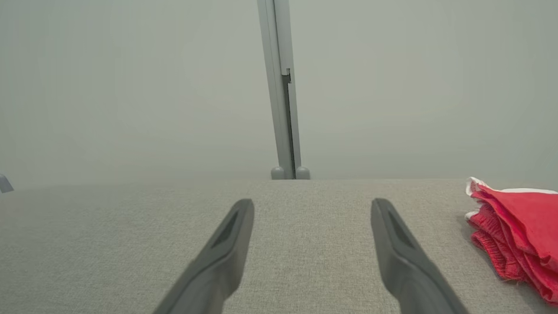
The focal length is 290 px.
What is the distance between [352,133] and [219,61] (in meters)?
0.372

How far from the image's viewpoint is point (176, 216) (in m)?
0.409

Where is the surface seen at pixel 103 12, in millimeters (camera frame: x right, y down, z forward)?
(-412, -340, 744)

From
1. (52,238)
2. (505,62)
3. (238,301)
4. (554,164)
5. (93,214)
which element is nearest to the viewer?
(238,301)

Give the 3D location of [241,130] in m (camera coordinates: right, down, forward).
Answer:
(-0.100, -0.068, 0.806)

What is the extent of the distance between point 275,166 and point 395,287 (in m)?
0.759

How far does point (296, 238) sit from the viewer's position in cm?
33.4

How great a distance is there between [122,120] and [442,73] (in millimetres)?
836

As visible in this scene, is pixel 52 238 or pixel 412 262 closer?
pixel 412 262

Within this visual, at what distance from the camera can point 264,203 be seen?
1.380 ft

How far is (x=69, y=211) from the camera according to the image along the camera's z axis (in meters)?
0.462

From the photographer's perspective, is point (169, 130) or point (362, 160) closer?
point (362, 160)

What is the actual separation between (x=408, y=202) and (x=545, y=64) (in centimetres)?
51.9

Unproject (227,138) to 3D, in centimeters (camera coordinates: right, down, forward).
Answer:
(-14.2, -4.8, 82.3)

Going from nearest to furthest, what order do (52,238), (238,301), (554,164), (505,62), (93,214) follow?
(238,301) < (52,238) < (93,214) < (505,62) < (554,164)

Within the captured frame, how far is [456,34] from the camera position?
605 mm

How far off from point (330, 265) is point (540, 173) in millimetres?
734

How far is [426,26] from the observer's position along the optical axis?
2.013 ft

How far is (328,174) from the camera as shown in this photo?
0.808 meters

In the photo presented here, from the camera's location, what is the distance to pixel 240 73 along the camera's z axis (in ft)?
2.432

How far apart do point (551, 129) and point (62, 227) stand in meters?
0.984

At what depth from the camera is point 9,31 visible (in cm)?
80.5

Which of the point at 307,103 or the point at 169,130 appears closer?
the point at 307,103
